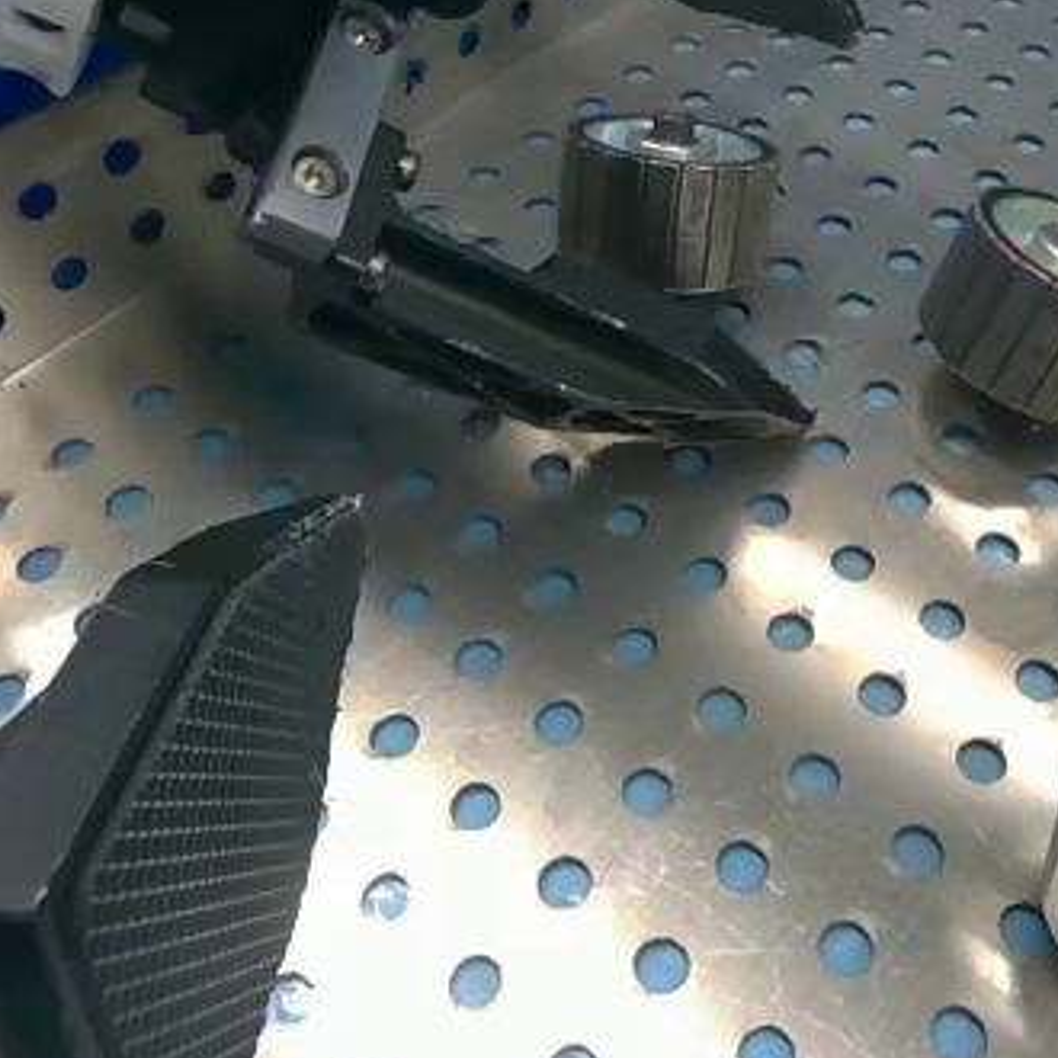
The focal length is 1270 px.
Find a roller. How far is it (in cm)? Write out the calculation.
Location: (665, 200)
Opposite edges: (559, 205), (774, 205)
Size in pixels = 774 - 559 = 215 px
Actual size ≈ 3.7 cm
Depth = focal length * actual size / size in pixels = 1270 * 3.7 / 215 = 21.9 cm
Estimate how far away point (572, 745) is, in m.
0.174
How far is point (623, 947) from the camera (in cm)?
15.5
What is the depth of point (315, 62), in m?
0.156
